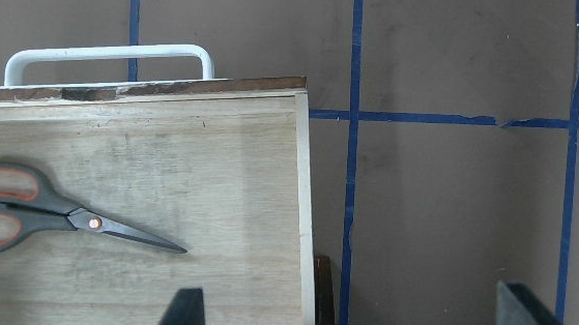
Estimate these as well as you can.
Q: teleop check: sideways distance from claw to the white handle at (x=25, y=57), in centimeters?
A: Left: 24.1 cm
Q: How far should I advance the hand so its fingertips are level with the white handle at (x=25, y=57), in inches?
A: ~8.9 in
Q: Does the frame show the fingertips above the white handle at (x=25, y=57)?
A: No
